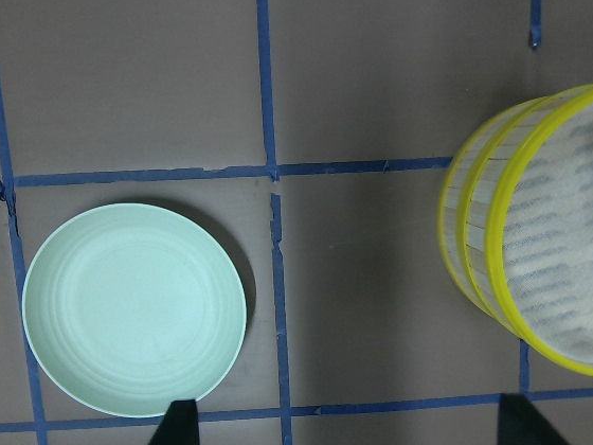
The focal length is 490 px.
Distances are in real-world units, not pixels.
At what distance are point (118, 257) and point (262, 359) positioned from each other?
169mm

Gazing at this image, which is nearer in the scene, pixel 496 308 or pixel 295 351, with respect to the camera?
pixel 496 308

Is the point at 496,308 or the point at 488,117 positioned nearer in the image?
the point at 496,308

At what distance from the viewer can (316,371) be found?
486 millimetres

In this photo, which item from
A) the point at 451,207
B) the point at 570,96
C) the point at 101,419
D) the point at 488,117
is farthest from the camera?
the point at 101,419

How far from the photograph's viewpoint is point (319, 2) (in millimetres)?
442

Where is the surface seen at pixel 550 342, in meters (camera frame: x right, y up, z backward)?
(0.193, -0.092, -0.368)

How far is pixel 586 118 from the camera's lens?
36.9cm

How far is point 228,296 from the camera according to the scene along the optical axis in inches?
18.33

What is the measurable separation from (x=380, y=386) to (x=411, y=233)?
0.157m

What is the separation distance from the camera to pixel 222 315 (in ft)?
1.538

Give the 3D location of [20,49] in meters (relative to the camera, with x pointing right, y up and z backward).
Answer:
(-0.244, 0.153, -0.443)

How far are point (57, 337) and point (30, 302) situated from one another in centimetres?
4.2

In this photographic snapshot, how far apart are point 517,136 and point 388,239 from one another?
0.507 ft

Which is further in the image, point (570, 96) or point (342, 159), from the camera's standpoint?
point (342, 159)

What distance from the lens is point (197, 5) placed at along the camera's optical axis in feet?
1.446

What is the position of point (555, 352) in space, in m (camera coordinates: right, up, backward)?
(0.192, -0.096, -0.357)

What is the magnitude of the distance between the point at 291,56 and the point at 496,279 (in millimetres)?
260

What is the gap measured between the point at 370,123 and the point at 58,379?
0.375 m

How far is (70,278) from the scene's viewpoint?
0.462 m

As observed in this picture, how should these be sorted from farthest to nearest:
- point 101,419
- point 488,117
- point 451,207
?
1. point 101,419
2. point 488,117
3. point 451,207

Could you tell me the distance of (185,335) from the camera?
47.4 centimetres

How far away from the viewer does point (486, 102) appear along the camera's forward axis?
0.455 metres
